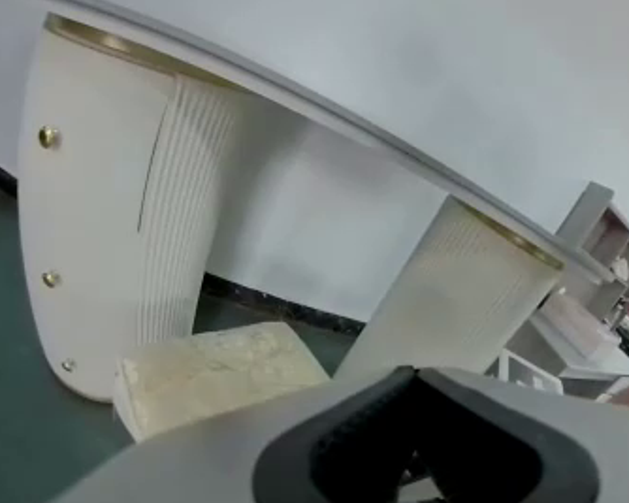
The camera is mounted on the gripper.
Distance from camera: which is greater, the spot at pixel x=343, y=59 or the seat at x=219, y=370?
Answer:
spot at pixel x=343, y=59
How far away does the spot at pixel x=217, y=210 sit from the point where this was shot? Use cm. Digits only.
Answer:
56.3
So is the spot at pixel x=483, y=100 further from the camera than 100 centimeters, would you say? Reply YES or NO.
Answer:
NO.
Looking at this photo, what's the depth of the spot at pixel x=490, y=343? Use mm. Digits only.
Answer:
453
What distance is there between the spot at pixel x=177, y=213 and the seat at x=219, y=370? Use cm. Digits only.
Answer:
23.8
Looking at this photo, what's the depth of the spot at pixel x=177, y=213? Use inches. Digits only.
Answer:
17.6
